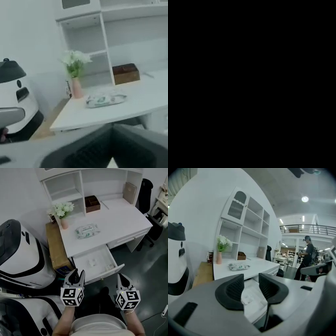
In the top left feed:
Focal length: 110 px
| the point at (57, 13) distance to camera | 0.657 m |
| the point at (43, 89)/the point at (21, 139) farther from lens | The point at (43, 89) |
| camera range to the point at (120, 11) | 0.644 m |
| est. distance the point at (120, 11) to the point at (70, 22) | 0.343 m |
| true distance the point at (43, 89) to the point at (37, 33) | 0.500 m |
| depth reading for the point at (37, 33) | 0.968 m |
| camera-to-point at (74, 72) distance | 0.668 m |
